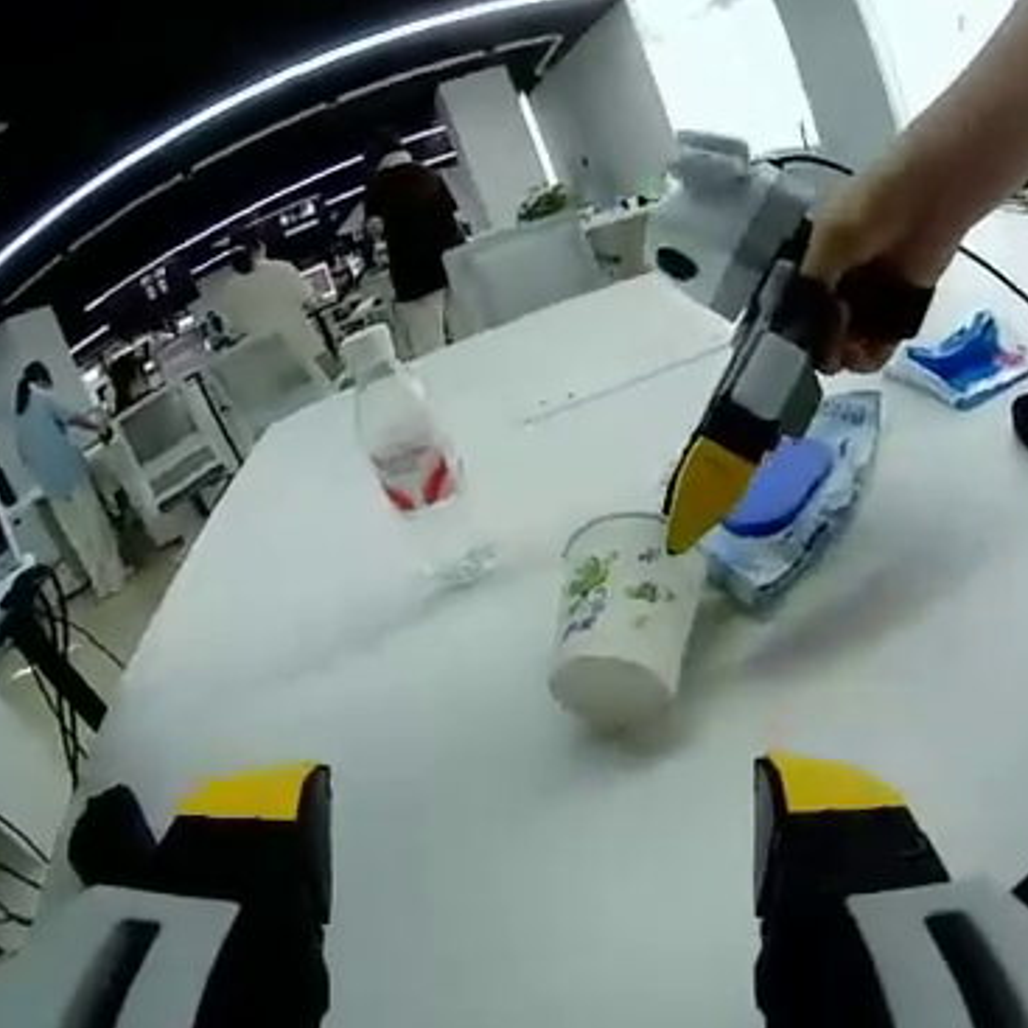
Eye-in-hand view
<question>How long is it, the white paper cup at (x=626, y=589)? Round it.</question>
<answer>Around 10 cm</answer>
